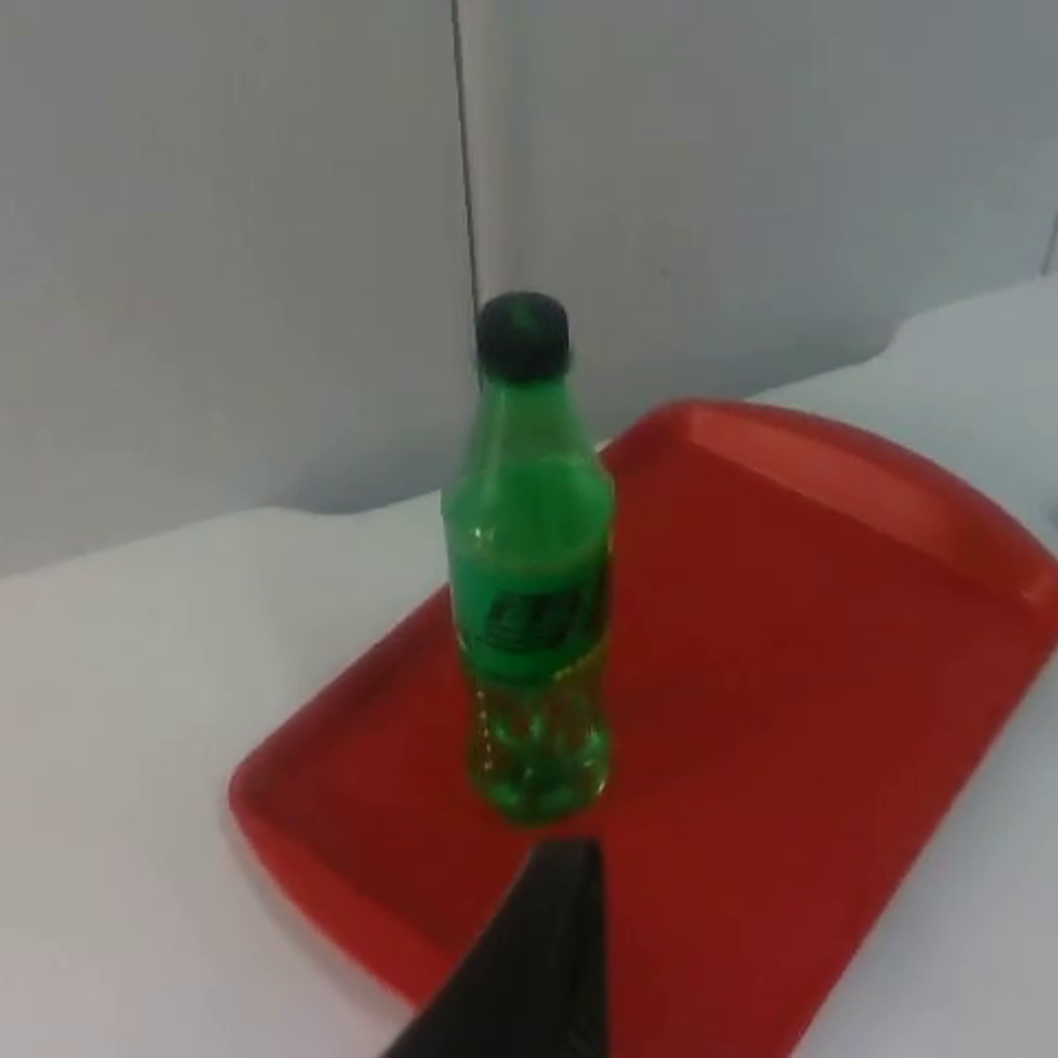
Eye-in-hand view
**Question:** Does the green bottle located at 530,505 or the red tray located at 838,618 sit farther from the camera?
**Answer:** the red tray

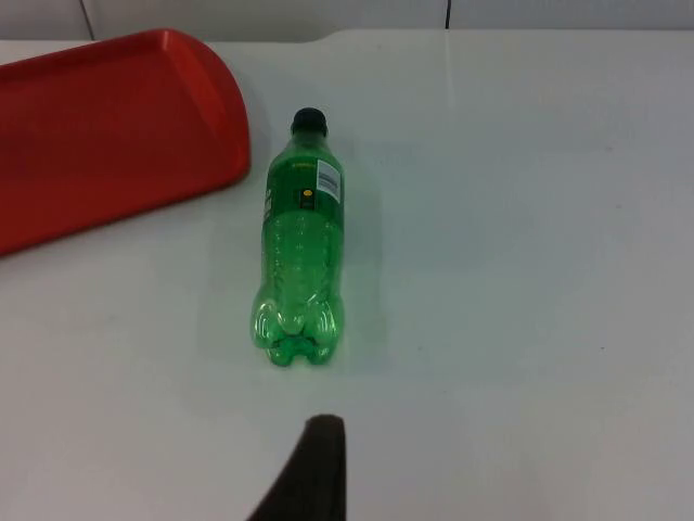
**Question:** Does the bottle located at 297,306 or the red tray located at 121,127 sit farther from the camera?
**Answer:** the red tray

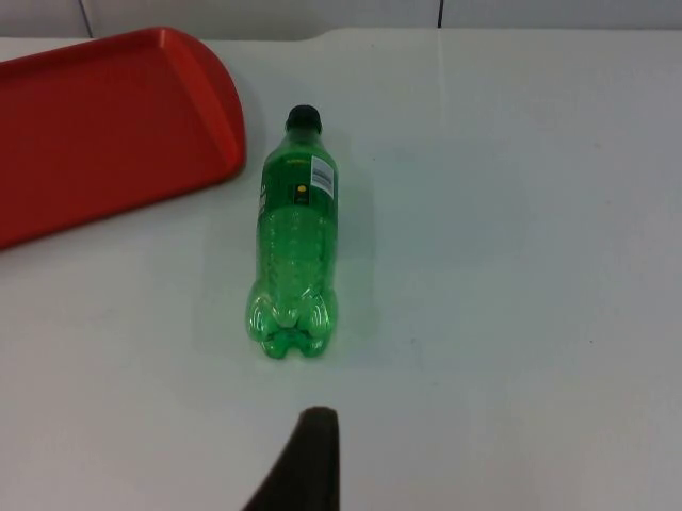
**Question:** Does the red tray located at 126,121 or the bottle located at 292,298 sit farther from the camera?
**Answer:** the red tray

